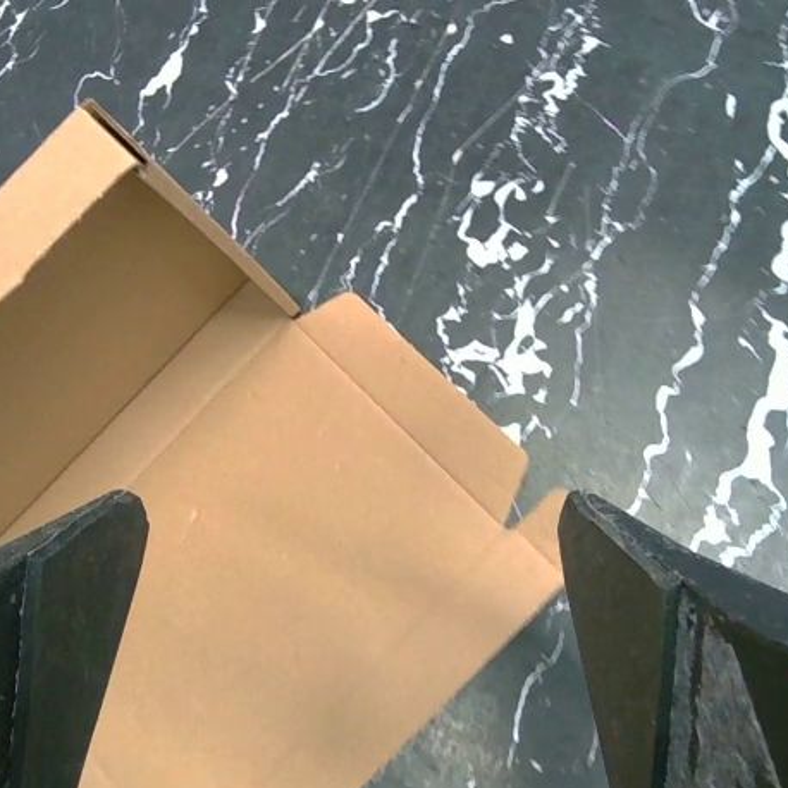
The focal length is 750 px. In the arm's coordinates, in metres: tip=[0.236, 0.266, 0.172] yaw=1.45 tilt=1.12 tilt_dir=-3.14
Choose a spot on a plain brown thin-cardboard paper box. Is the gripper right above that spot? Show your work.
Plain brown thin-cardboard paper box: at (88, 362)
Where the gripper would land: (457, 551)
Error right in the picture ~ -0.137 m
Error up in the picture ~ 0.072 m
Picture right, in the arm's axes = (cos(yaw), sin(yaw)) = (cos(1.45), sin(1.45)) = (0.121, 0.993)
Picture up, in the arm's axes = (-sin(yaw), cos(yaw)) = (-0.993, 0.121)
Move = error right * picture right + error up * picture up = -0.137 * (0.121, 0.993) + 0.072 * (-0.993, 0.121) = (-0.088, -0.127) m
Goal = tip + move = (0.236, 0.266) + (-0.088, -0.127) = (0.148, 0.139) m
Distance to move = sqrt((-0.088)**2 + (-0.127)**2) = 0.155 m
Lined up (within 0.02 m)? 0.155 >= 0.02, so no
